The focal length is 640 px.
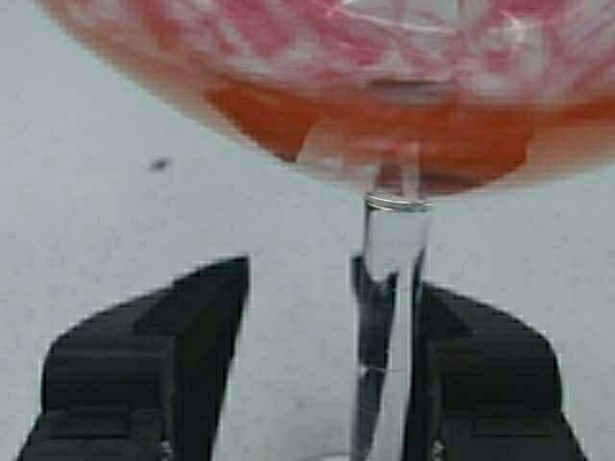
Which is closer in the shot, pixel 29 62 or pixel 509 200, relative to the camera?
pixel 509 200

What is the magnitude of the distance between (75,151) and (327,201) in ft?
0.418

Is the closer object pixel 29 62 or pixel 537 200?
pixel 537 200

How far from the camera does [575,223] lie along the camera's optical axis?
26.3cm

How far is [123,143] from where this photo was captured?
0.306 metres

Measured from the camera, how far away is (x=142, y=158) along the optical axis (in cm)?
29.5

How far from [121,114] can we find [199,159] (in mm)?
68

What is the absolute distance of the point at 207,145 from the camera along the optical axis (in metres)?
0.302

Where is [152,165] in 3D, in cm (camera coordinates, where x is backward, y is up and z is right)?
(-29.2, 3.8, -7.2)

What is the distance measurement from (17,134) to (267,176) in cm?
13.4

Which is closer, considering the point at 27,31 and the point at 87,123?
the point at 87,123

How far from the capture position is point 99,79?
376mm

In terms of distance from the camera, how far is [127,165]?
29.4cm

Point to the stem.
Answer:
[389,318]

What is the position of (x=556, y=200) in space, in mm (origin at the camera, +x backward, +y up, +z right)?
(-259, 20, 100)

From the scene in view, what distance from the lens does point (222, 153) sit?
0.971 feet

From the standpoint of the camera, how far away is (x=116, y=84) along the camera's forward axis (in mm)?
369

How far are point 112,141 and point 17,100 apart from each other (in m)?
0.084
